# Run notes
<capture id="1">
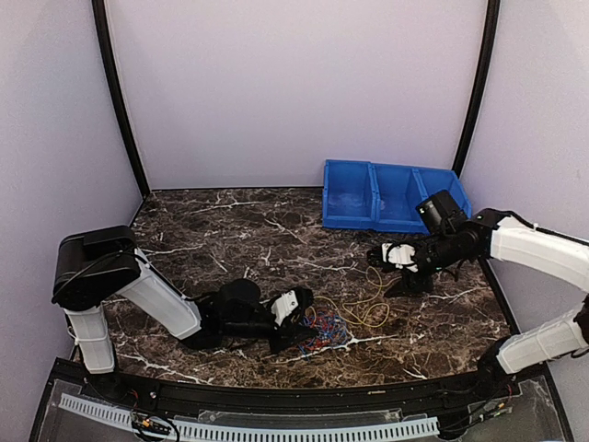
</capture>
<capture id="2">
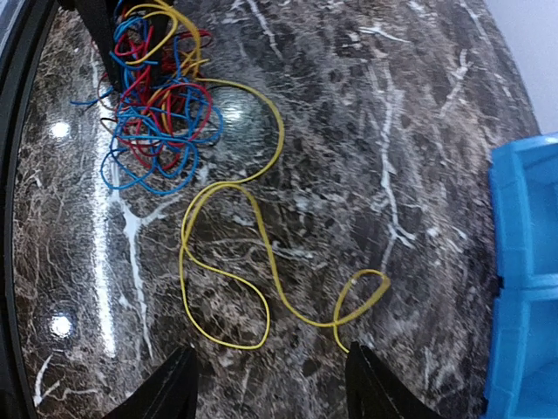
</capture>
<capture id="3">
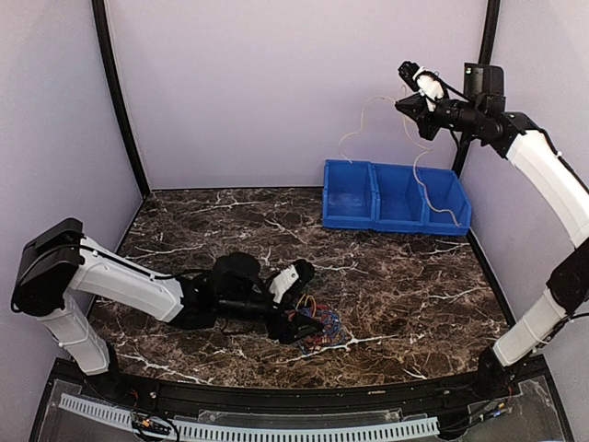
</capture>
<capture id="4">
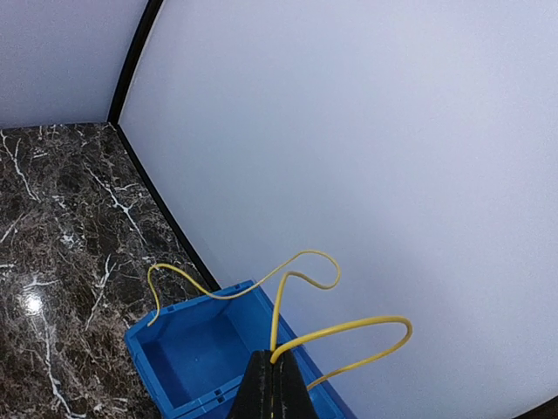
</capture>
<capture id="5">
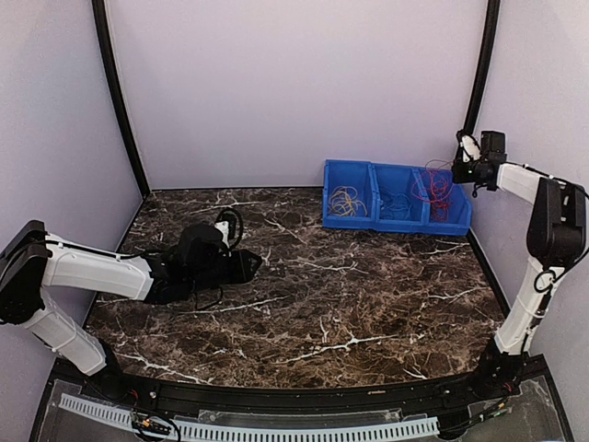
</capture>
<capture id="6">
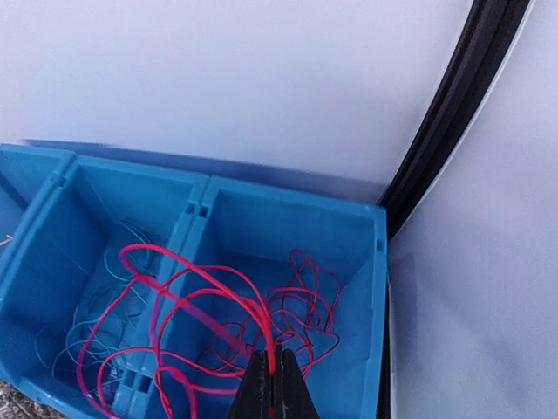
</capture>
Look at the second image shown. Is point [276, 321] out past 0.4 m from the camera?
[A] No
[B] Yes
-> [A] No
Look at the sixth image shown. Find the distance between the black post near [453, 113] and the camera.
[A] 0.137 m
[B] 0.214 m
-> [B] 0.214 m
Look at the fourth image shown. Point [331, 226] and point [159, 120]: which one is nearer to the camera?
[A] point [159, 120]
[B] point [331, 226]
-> [B] point [331, 226]
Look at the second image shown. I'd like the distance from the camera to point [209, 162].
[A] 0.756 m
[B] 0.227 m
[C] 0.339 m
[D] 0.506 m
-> [B] 0.227 m
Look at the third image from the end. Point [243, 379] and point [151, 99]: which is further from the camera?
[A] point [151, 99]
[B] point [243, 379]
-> [A] point [151, 99]
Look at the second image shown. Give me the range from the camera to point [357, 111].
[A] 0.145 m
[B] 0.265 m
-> [B] 0.265 m
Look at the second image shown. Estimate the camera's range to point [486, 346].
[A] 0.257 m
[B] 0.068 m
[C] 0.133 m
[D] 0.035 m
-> [A] 0.257 m
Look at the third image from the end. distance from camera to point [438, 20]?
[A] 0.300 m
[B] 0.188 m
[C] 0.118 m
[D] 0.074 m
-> [A] 0.300 m
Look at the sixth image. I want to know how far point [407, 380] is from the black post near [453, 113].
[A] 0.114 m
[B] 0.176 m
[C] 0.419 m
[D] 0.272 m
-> [D] 0.272 m
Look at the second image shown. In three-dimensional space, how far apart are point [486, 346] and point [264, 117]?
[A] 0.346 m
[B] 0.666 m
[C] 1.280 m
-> [A] 0.346 m
